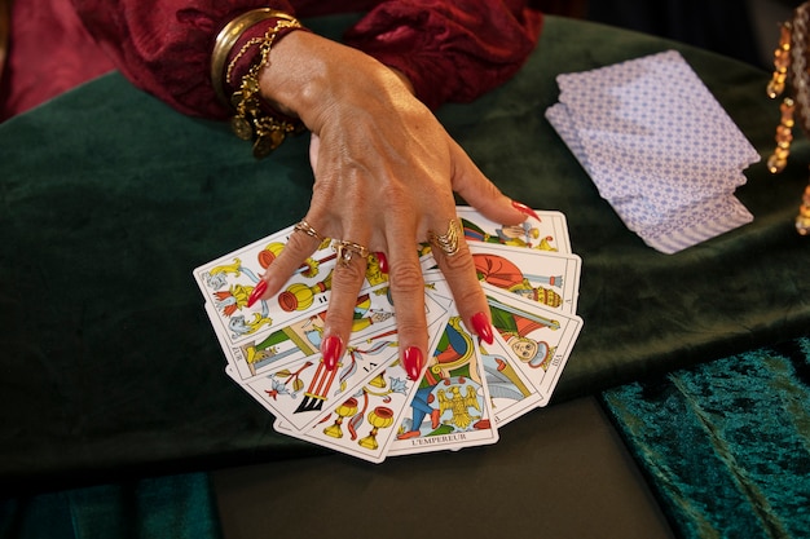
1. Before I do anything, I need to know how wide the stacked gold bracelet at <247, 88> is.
79 millimeters wide.
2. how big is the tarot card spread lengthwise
174 millimeters.
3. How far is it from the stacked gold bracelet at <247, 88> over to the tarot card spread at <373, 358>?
170 millimeters
